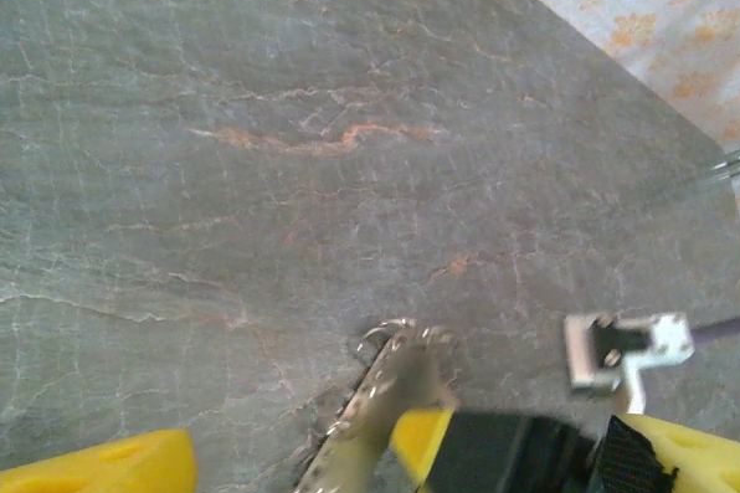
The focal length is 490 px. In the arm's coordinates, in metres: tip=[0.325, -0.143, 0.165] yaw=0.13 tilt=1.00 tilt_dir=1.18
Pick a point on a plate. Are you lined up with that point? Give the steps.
Plate: pixel (373, 421)
Spot straight below the gripper: (182, 446)
Gap right in the picture ~ 0.099 m
Gap up in the picture ~ 0.013 m
Picture right, in the arm's axes = (cos(yaw), sin(yaw)) = (cos(0.13), sin(0.13)) = (0.992, 0.130)
Picture up, in the arm's axes = (-sin(yaw), cos(yaw)) = (-0.130, 0.992)
Move = gap right * picture right + gap up * picture up = 0.099 * (0.992, 0.130) + 0.013 * (-0.130, 0.992) = (0.097, 0.026) m
New position = tip + move = (0.325, -0.143) + (0.097, 0.026) = (0.422, -0.117) m
Distance to move = sqrt(0.097**2 + 0.026**2) = 0.100 m
Lined up (within 0.02 m)? 0.100 >= 0.02, so no
